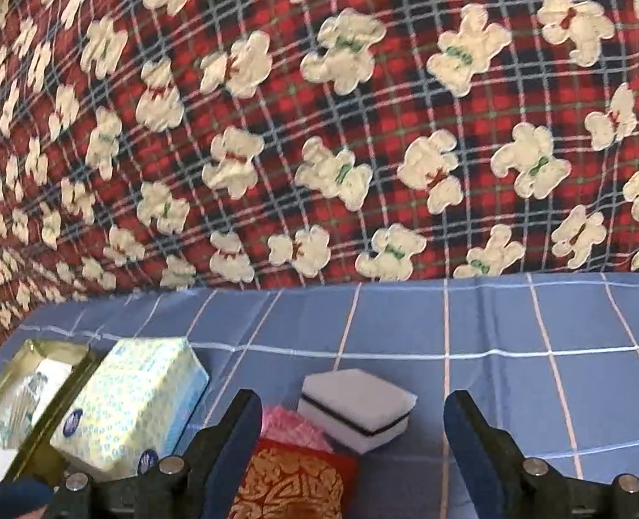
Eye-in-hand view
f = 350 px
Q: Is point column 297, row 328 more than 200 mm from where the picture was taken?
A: Yes.
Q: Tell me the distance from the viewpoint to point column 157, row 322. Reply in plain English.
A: That's 392 mm.
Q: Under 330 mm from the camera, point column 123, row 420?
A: Yes.
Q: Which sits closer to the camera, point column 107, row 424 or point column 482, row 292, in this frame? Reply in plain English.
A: Point column 107, row 424 is the nearer one.
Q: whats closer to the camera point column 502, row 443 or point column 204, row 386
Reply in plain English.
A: The closer one is point column 502, row 443.
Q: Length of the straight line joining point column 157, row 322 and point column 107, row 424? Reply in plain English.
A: Estimated: 210 mm.
